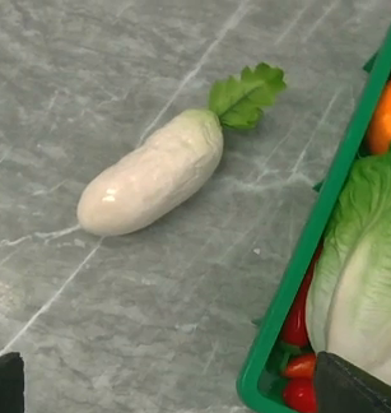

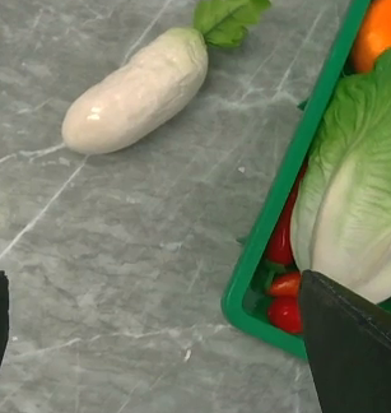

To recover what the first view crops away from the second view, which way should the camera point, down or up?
down
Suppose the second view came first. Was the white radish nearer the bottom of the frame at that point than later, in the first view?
no
